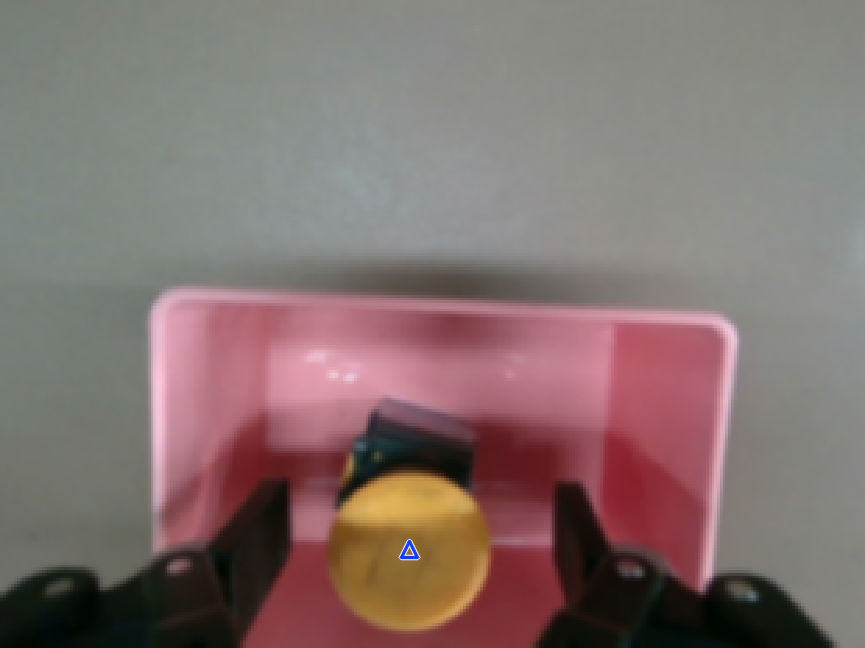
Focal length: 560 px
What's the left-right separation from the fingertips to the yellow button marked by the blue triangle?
Left 0.002 m
